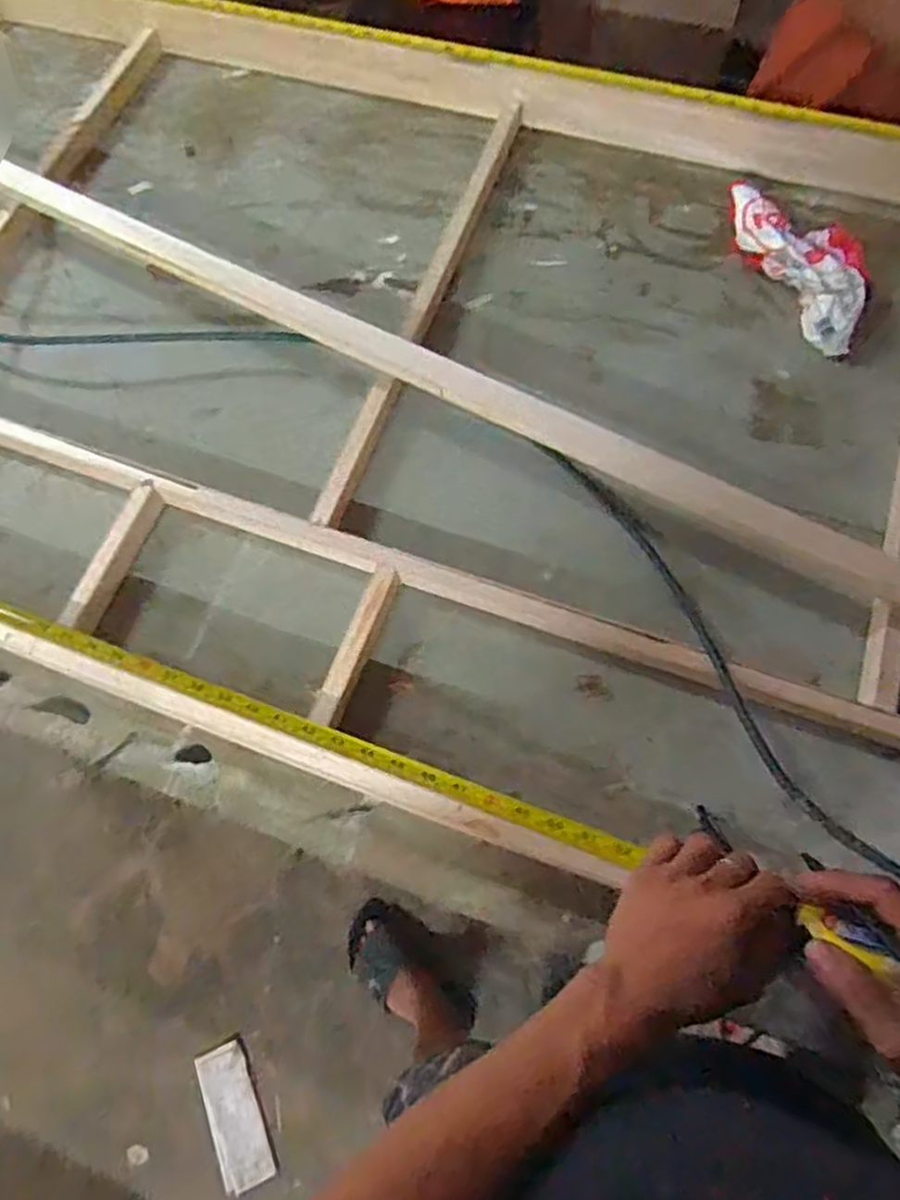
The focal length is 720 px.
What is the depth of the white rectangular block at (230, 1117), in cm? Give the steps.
Endpoints: (218, 1046), (254, 1189)
Physical size ≈ 25.2 cm
Size in the image = √((254 − 218)² + (1189 − 1046)²) = 147 px
Depth = focal length × physical size / size in the image = 720 × 25.2 / 147 = 123.4 cm
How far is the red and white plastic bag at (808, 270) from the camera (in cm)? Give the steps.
Endpoints: (730, 185), (851, 347)
Physical size ≈ 20.7 cm
Size in the image = √((851 − 730)² + (347 − 185)²) = 202 px
Depth = focal length × physical size / size in the image = 720 × 20.7 / 202 = 73.8 cm
